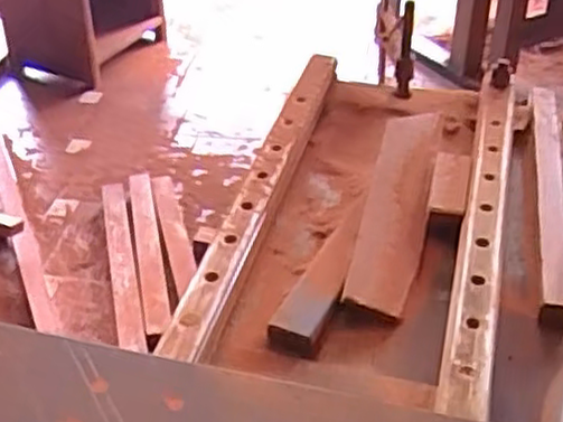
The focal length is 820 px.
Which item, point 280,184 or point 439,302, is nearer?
point 439,302

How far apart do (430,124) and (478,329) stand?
1.088 ft

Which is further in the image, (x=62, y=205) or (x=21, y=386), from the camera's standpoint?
(x=62, y=205)

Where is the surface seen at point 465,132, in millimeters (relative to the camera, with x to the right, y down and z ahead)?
(201, -86, 914)

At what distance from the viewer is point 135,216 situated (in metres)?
2.002

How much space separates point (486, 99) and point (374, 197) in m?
0.225

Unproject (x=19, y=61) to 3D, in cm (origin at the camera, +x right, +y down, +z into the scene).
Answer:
(-85.1, -48.8, 264.2)

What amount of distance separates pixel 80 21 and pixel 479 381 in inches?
78.42

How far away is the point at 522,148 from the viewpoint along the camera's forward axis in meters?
0.889

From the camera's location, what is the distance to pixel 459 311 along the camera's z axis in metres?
0.641

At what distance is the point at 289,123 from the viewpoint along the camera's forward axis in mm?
850

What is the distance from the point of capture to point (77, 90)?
2510 millimetres

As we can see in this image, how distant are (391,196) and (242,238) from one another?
0.157m

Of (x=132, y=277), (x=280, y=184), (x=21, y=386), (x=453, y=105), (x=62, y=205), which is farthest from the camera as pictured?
(x=62, y=205)

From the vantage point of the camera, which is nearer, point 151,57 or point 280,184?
point 280,184

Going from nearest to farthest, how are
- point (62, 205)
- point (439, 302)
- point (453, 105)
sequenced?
point (439, 302) < point (453, 105) < point (62, 205)

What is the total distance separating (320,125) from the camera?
2.987 feet

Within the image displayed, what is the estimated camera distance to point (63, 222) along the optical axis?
2033 millimetres

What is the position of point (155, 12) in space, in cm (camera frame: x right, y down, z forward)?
(-43.2, -67.7, 279.6)

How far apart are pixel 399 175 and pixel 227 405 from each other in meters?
0.340

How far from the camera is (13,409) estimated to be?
52.5 centimetres

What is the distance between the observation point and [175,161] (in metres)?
2.287

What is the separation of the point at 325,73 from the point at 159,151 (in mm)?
1472
